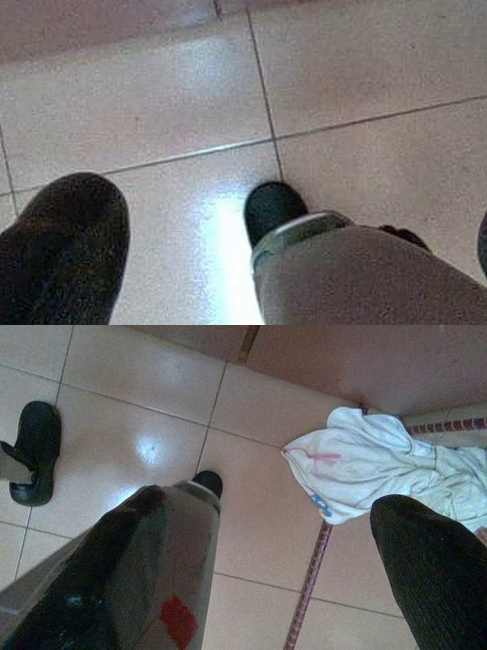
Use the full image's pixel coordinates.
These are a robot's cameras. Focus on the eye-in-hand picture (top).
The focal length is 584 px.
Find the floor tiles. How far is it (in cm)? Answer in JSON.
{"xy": [164, 109], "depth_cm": 61.3}
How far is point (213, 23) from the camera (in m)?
0.609
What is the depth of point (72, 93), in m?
0.610
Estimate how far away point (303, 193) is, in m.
0.618
